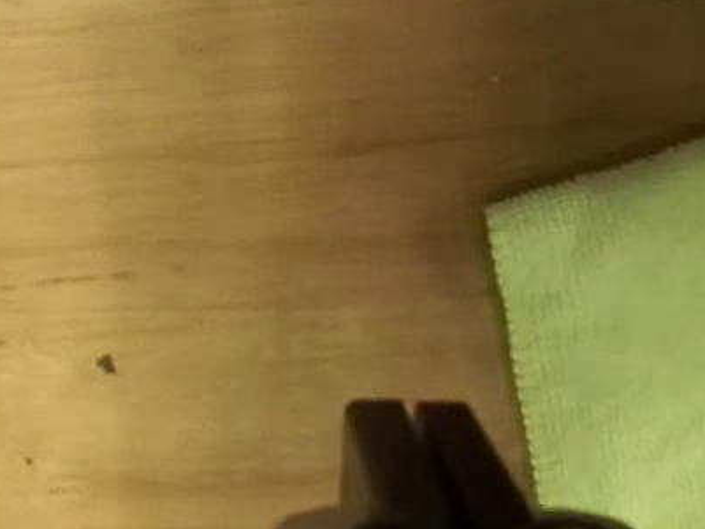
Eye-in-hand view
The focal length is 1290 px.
> Work out how far the surface at (612, 440) is from the surface at (148, 148).
A) 239mm
B) 520mm
C) 110mm
D) 50mm
C
> The surface at (486, 264) is less than 190mm from camera, true?
A) Yes
B) No
B
> Estimate the true distance between the surface at (486, 264) and the surface at (514, 275). (Unit: millimeters)
6mm
> Report the depth value at the surface at (612, 440).
A) 528mm
B) 267mm
B
> Along the viewing direction, how far away is the surface at (148, 148)?
A) 246mm
B) 118mm
C) 27mm
D) 57mm
A
> Could you estimate how far the surface at (617, 408) is from the camera?
A) 265mm
B) 166mm
C) 104mm
A
